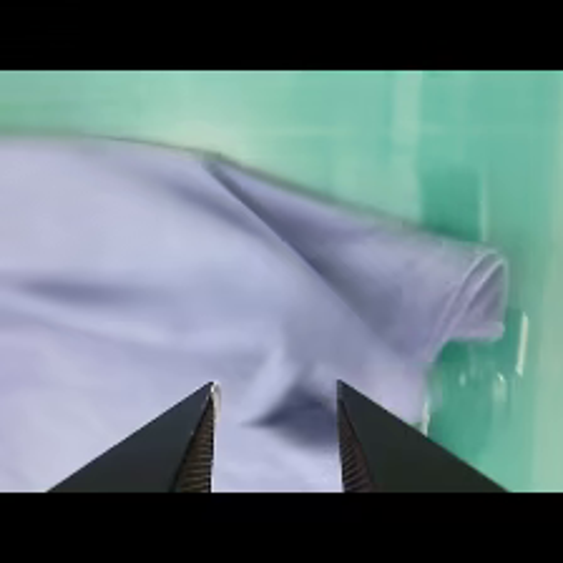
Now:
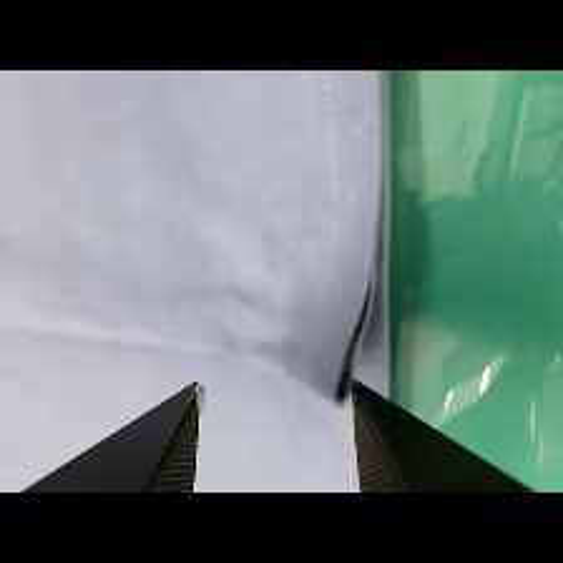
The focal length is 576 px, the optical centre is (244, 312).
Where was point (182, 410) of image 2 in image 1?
on the gripper
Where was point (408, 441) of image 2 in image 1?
on the gripper
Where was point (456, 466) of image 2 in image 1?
on the gripper
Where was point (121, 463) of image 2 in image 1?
on the gripper
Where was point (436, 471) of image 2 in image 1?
on the gripper
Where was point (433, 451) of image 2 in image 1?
on the gripper
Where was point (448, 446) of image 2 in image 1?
on the gripper
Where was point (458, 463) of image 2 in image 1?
on the gripper
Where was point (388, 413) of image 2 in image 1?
on the gripper
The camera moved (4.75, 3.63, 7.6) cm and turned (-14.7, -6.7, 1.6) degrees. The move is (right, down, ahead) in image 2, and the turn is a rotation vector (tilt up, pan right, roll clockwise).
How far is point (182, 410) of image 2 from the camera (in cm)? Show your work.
Same point in image 1: it moves with the camera, so can't triangulate
Depth by eye: about 14.2 cm
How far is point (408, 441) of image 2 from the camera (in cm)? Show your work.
Same point in image 1: it moves with the camera, so can't triangulate
Depth by eye: about 12.9 cm
